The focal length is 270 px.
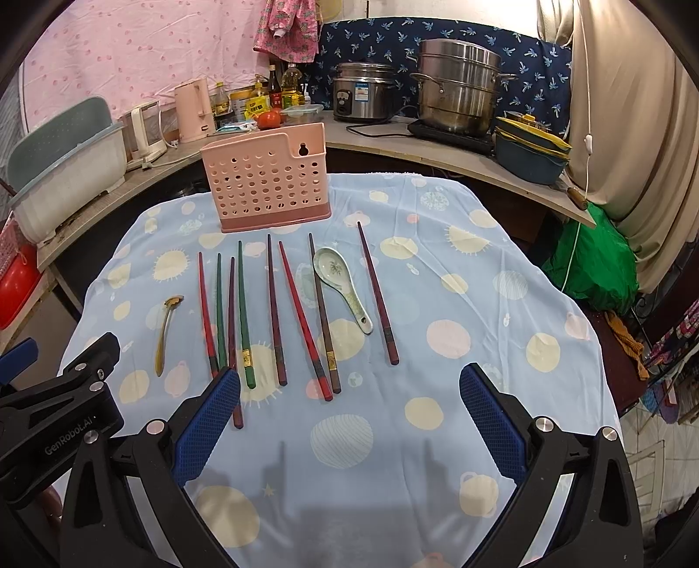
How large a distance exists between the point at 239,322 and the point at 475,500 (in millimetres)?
282

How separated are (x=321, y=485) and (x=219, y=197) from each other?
1.313ft

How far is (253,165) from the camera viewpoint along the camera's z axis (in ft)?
1.101

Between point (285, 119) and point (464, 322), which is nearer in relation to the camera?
point (464, 322)

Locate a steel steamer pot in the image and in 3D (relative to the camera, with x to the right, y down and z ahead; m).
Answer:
[459,85], at (0.314, -0.606, 0.569)

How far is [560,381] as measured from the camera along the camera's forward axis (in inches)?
8.16

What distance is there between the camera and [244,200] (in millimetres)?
373

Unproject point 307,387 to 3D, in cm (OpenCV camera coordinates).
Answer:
(-3.8, 8.2, 22.5)

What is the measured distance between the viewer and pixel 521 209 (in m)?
0.654

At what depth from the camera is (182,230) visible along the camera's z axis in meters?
0.418

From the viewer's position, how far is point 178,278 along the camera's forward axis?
32.5 cm

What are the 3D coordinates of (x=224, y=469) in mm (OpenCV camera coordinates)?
(-101, 140, 166)

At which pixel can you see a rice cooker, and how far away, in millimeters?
[361, 92], 797 millimeters

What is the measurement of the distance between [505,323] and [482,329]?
0.031 m

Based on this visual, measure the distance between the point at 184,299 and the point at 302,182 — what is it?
23.4cm

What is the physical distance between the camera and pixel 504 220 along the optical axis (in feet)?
2.314

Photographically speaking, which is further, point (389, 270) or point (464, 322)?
point (389, 270)

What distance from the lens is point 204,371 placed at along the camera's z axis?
23.2 cm

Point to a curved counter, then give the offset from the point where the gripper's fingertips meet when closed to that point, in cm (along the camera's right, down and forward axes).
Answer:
(436, 148), offset (24.9, -46.7, 56.2)

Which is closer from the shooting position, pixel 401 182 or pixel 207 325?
pixel 207 325

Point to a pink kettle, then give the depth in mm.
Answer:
(195, 109), 685 mm
